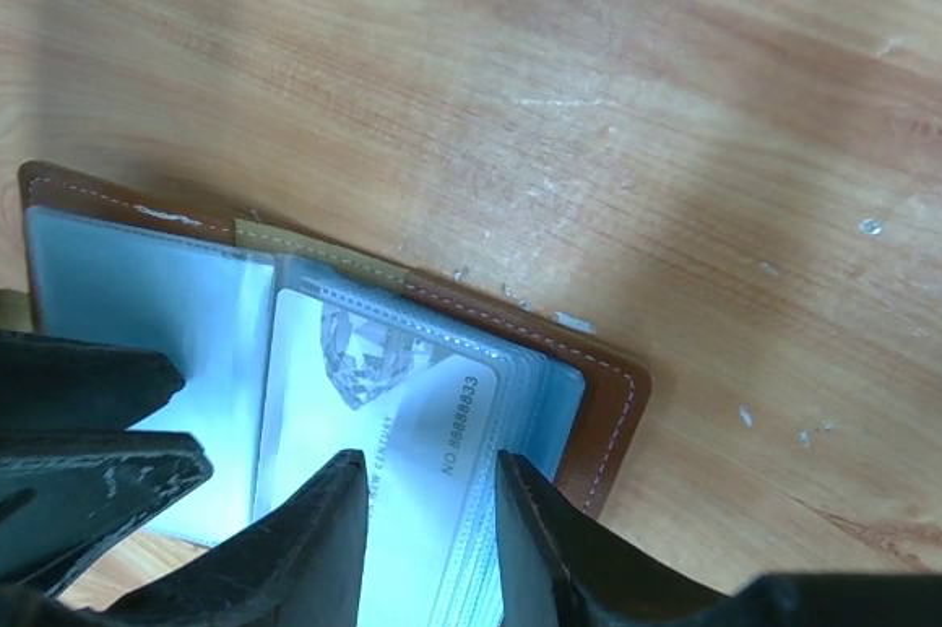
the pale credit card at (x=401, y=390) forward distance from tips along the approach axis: 16 mm
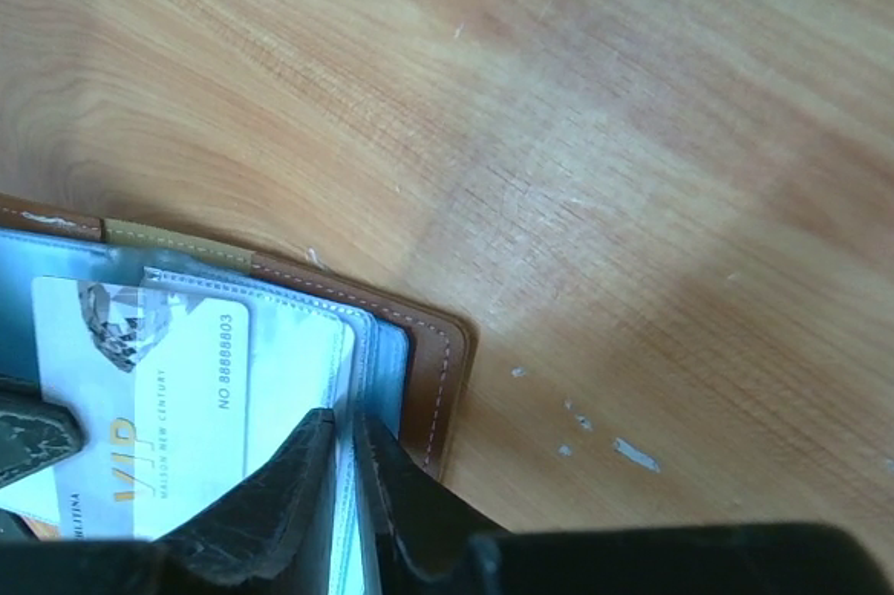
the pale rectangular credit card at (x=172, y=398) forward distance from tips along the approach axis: 15 mm
